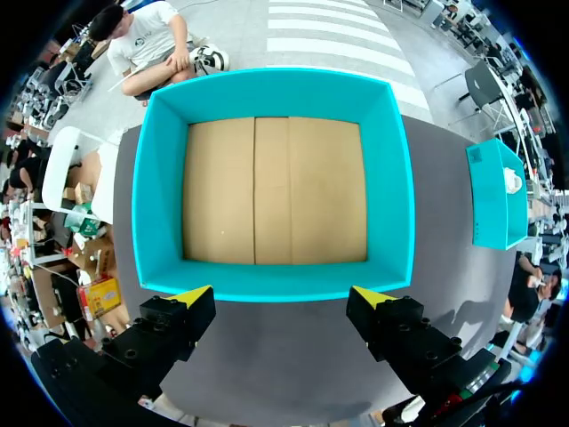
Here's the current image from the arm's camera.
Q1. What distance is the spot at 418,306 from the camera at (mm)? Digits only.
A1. 61

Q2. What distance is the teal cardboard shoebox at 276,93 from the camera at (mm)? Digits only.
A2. 255

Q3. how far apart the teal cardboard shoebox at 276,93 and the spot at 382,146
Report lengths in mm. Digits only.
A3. 190

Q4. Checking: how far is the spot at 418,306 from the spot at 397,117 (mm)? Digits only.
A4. 250

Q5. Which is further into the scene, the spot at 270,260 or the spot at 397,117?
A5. spot at 270,260

